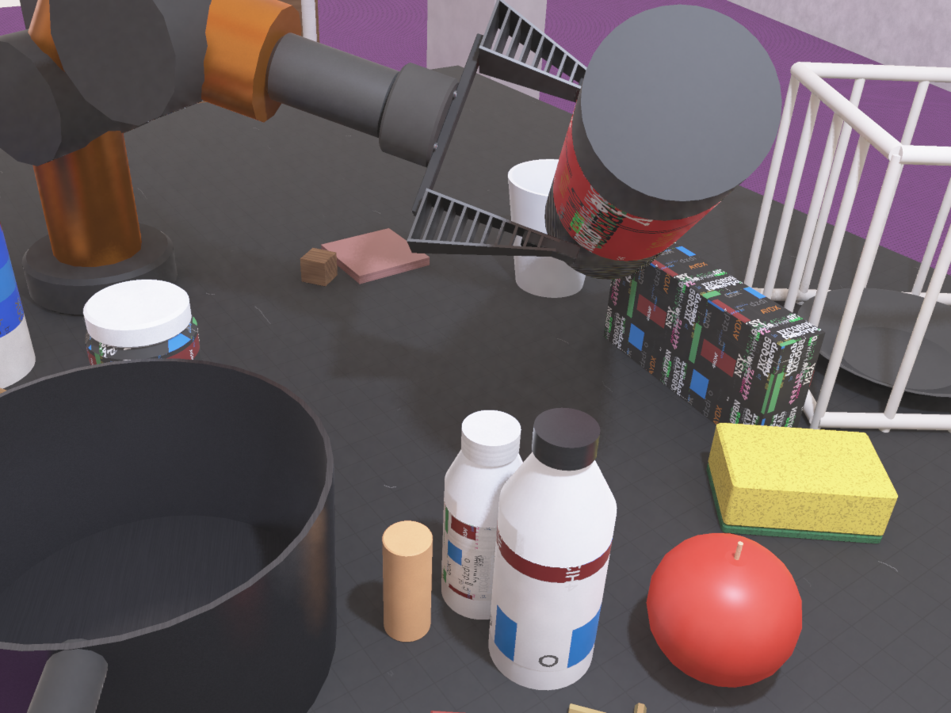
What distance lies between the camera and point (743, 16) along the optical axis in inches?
190.42

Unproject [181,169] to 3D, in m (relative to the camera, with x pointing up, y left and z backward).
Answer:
(0.214, 0.338, -1.040)

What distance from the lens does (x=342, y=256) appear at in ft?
2.802

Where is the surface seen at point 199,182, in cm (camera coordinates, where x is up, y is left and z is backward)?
(19.4, 30.8, -101.1)

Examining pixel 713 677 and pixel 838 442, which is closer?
pixel 713 677

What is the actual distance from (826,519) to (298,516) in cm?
32.0

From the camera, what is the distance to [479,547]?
18.65 inches

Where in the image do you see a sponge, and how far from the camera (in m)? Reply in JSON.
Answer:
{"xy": [799, 483], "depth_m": 0.551}

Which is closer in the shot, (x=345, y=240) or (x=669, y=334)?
(x=669, y=334)

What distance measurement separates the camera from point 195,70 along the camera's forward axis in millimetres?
526

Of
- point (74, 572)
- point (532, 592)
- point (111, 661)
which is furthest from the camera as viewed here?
point (74, 572)

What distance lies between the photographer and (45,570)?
0.515 meters

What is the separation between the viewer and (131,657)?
34.7cm

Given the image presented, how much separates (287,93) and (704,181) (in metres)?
0.274

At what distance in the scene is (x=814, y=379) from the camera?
724mm

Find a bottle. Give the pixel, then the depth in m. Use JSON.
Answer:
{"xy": [476, 509], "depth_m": 0.460}

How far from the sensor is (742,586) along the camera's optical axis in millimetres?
439

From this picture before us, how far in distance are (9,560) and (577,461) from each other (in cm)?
32.4

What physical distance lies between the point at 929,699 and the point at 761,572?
12.2 cm
